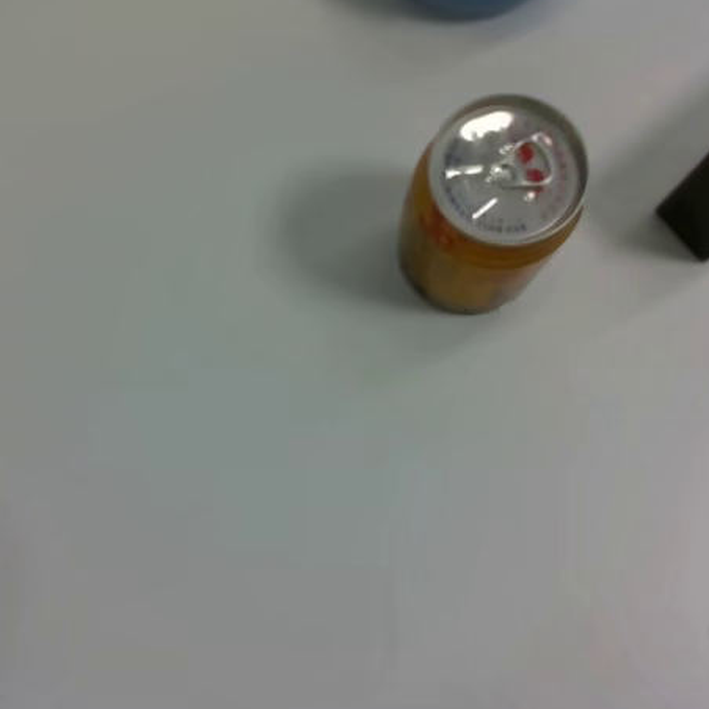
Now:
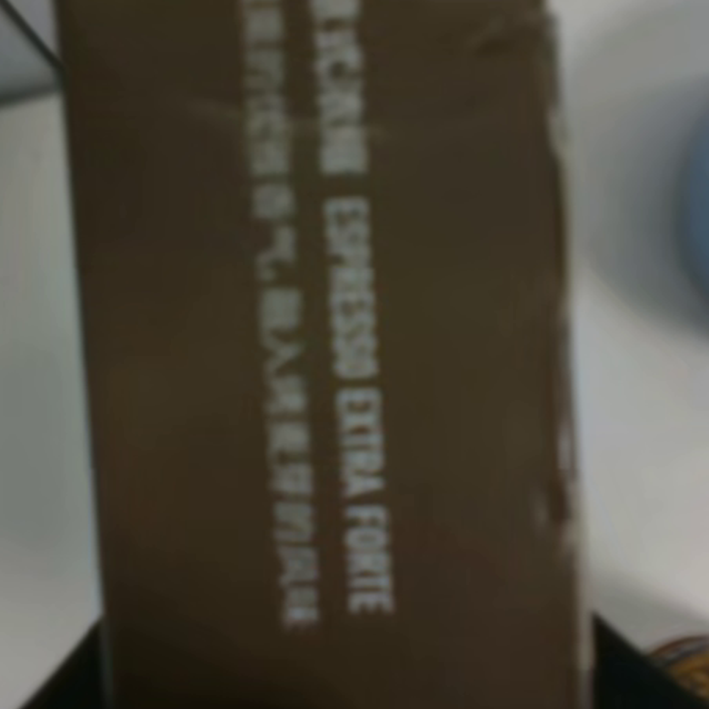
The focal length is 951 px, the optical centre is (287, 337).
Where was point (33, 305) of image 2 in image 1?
[22, 79]
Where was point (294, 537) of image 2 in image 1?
out of view
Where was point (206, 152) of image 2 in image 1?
out of view
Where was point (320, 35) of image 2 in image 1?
out of view
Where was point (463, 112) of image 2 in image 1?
out of view
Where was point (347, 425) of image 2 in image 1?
out of view
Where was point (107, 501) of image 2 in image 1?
out of view
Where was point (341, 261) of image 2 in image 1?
out of view
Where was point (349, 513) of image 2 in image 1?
out of view
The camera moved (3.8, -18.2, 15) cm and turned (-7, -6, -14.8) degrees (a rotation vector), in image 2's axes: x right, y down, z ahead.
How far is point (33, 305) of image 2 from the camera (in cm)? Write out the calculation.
Match in image 1: (22, 79)
Lens distortion: small
Without the rotation = (22, 79) rotated by (7, 6, 14.8) degrees = (207, -92)
Disparity in y = -92 - 305 = -397 px
Pixels from centre = -92 - 337 = -429 px
Depth = (focal length × move down - pixels from centre × move ahead) / disparity = (951 × (-18.2) - (-429) × 15) / (-397) = (-17308.2 - (-6435)) / (-397) = -10873.2 / (-397) = 27.4 cm
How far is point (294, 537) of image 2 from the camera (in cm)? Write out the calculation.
Match in image 1: out of view, so can't triangulate
Depth by eye ≈ 7.5 cm
